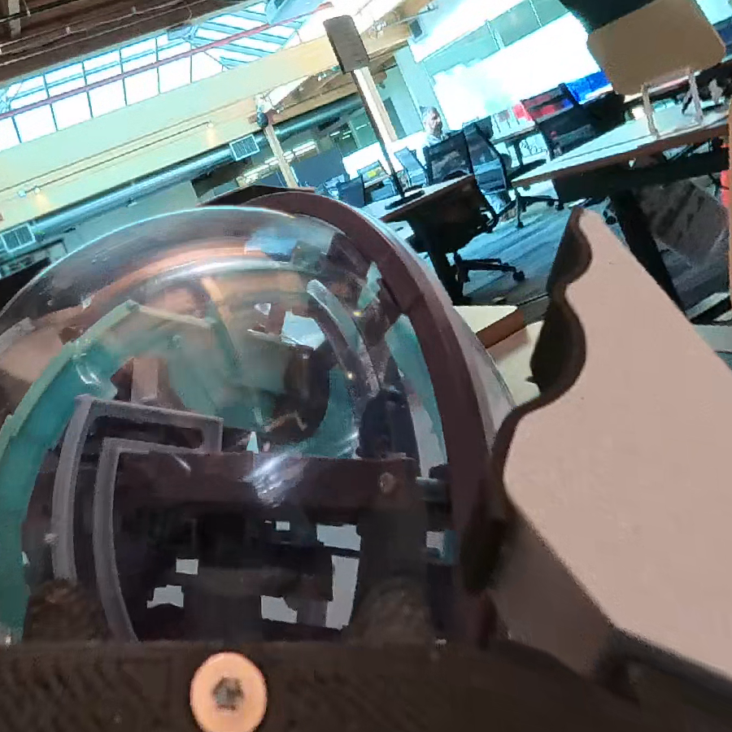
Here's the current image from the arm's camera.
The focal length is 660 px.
How far off is the spot at pixel (719,454) from whoever took this picture?
A) 9 centimetres
B) 18 centimetres
A
How far off is the spot at pixel (698,494) from whoever took this picture?
A) 5 centimetres
B) 8 centimetres
C) 3 centimetres
B
How far off is the spot at pixel (678,187) from whoever took this picture?
A) 184 centimetres
B) 287 centimetres
B
